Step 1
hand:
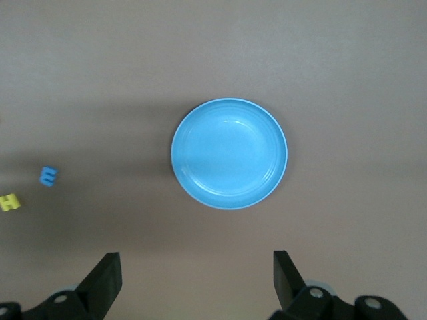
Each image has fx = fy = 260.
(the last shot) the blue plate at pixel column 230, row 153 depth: 45.5 centimetres
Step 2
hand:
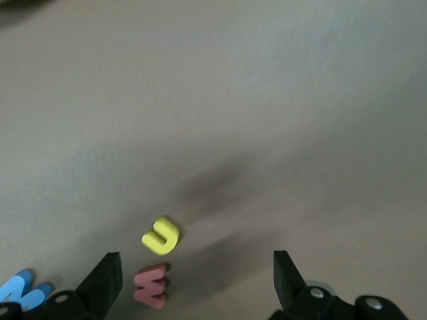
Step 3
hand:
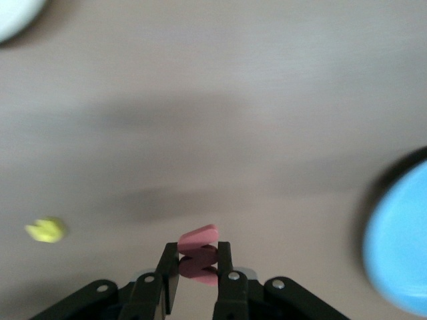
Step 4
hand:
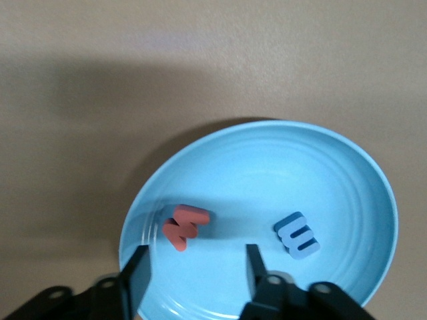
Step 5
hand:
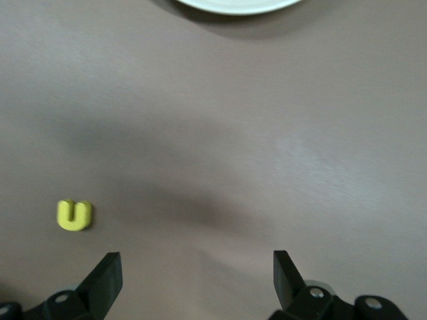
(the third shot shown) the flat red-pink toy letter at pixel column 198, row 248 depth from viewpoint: 14.6 centimetres
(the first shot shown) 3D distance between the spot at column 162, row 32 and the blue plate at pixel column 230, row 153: 22.6 centimetres
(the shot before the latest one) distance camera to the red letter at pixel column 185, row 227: 18.0 centimetres
